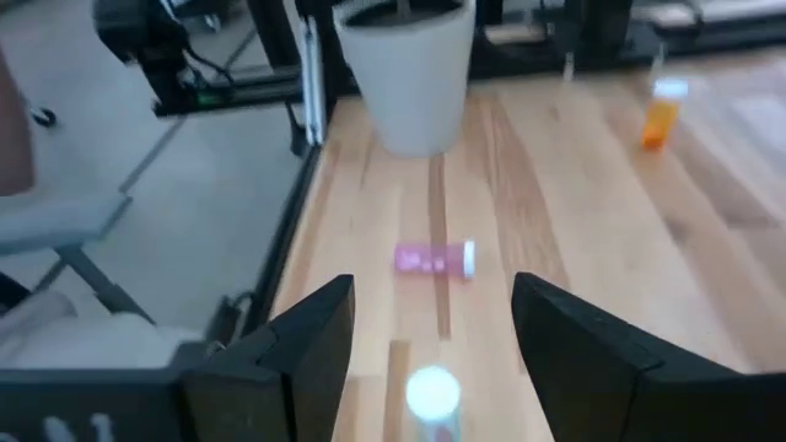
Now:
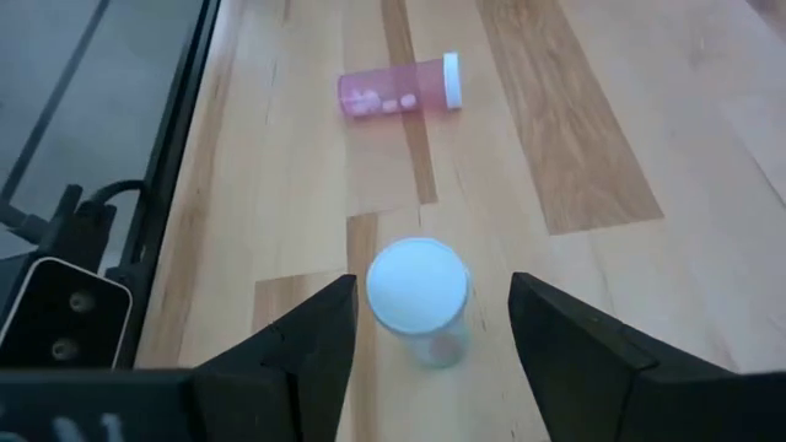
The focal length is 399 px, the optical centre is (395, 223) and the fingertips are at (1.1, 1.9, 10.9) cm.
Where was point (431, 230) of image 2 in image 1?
[445, 361]
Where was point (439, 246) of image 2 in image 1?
[448, 374]
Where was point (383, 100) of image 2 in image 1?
[423, 262]
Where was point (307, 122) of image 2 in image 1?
[370, 268]
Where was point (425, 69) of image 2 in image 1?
[452, 249]
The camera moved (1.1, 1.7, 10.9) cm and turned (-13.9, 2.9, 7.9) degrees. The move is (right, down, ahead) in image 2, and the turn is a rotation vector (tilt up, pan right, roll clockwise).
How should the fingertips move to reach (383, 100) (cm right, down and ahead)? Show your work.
Match in image 1: (423, 262)
Lens distortion: small
With the camera's turn undone = (423, 262) rotated by (13.9, -2.9, -7.9) degrees = (401, 162)
Parallax in y = 162 - 100 = 62 px
Pixels from centre = 162 - 223 = -61 px
Depth = (focal length * move down - pixels from centre * move ahead) / parallax = (399 * 1.7 - (-61) * 10.9) / 62 = (678.3 - (-664.9)) / 62 = 1343.2 / 62 = 21.7 cm
Right of the camera = (x - centre x) * depth / focal length = (383 - 395) * 21.7 / 399 = -0.7 cm
Down from the camera = (y - centre y) * depth / focal length = (100 - 223) * 21.7 / 399 = -6.7 cm
Offset = (right, down, depth) - fingertips = (-0.7, -6.7, 21.7) - (1.1, 1.9, 10.9) = (-1.8, -8.6, 10.8) cm
Is that point where the fingertips would close? no
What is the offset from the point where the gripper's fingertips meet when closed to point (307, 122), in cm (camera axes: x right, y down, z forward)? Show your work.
Match in image 1: (370, 268)
Lens distortion: small
With the camera's turn undone = (370, 268) rotated by (13.9, -2.9, -7.9) degrees = (349, 175)
Parallax in y = 175 - 122 = 53 px
Pixels from centre = 175 - 223 = -48 px
Depth = (focal length * move down - pixels from centre * move ahead) / parallax = (399 * 1.7 - (-48) * 10.9) / 53 = (678.3 - (-523.2)) / 53 = 1201.5 / 53 = 22.7 cm
Right of the camera = (x - centre x) * depth / focal length = (307 - 395) * 22.7 / 399 = -5.0 cm
Down from the camera = (y - centre y) * depth / focal length = (122 - 223) * 22.7 / 399 = -5.7 cm
Offset = (right, down, depth) - fingertips = (-5.0, -5.7, 22.7) - (1.1, 1.9, 10.9) = (-6.1, -7.6, 11.8) cm
Is that point where the fingertips would close? no
